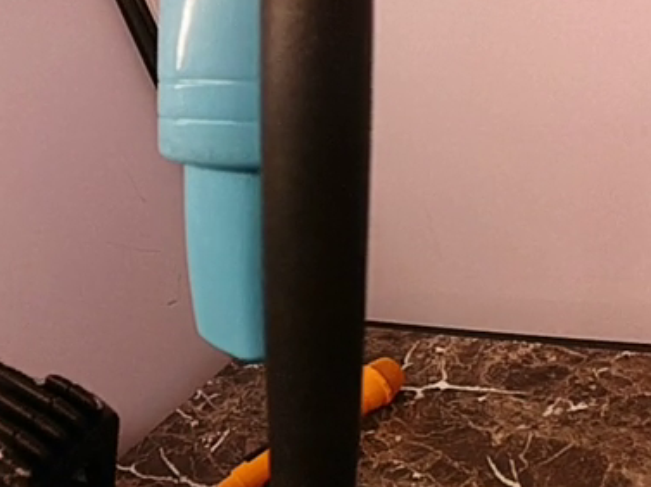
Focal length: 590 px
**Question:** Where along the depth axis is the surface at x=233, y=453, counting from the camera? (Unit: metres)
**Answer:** 0.653 meters

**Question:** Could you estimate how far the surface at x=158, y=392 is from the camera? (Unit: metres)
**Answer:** 0.831 meters

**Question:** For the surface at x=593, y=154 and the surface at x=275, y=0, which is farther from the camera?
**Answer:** The surface at x=593, y=154

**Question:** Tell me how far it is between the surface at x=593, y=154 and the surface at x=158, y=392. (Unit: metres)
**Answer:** 0.664 meters

